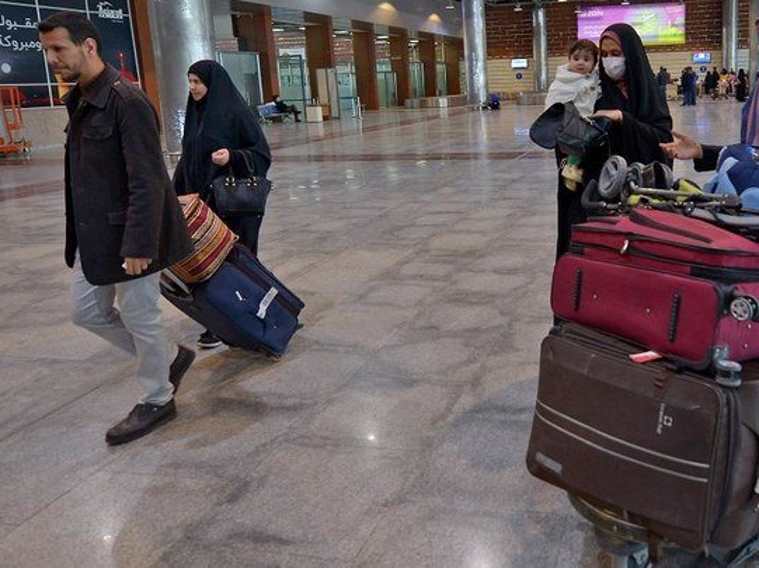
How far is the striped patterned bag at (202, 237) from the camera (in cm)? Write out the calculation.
Opposite edges: (194, 193), (194, 284)
Real size ≈ 38.5 cm
Size in pixels = 284 - 193 = 91 px
Focal length ≈ 800 px
Distance = focal length * real size / size in pixels = 800 * 38.5 / 91 = 338.5 cm
